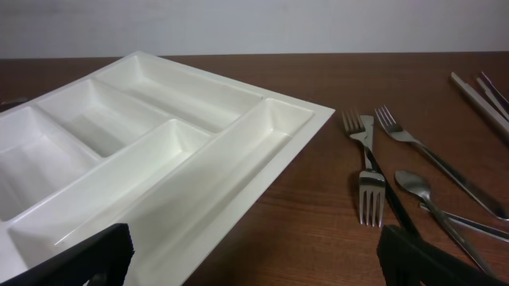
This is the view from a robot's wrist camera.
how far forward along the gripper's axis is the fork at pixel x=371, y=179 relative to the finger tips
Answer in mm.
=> 164 mm forward.
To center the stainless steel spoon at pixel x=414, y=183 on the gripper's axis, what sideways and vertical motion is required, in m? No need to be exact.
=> Shift 0.18 m to the right and 0.09 m down.
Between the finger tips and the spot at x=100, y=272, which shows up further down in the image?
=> In the image, the spot at x=100, y=272 appears further down.
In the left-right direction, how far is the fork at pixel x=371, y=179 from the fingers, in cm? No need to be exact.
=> 13 cm to the right.
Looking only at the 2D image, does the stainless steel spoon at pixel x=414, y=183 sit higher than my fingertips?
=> Yes.
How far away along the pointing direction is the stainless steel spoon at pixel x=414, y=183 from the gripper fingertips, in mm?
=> Approx. 164 mm.
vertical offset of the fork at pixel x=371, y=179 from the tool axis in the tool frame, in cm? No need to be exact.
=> In the gripper's own frame, the vertical correction needed to align with the fork at pixel x=371, y=179 is 8 cm down.
